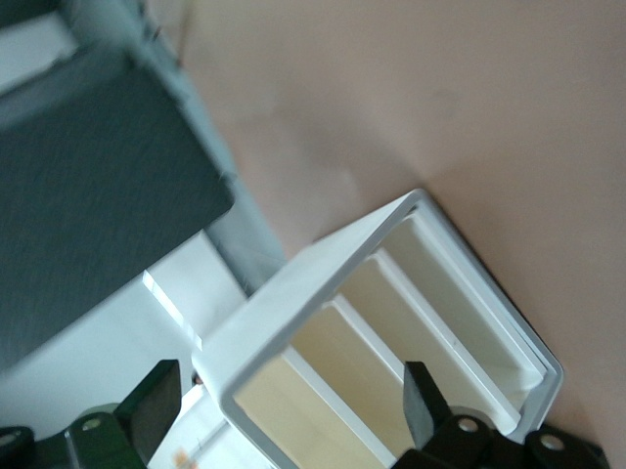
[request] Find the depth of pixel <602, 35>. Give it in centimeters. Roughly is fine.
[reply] Around 23 centimeters.
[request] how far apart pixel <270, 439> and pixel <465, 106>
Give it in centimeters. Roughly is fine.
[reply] Just about 32 centimeters.
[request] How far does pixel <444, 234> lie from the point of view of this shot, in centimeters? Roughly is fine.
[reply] Approximately 41 centimeters.
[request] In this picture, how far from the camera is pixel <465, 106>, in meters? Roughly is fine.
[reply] Depth: 0.32 meters.
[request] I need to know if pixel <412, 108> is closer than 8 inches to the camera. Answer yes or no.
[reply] no
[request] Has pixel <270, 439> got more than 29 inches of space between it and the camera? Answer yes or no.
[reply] no
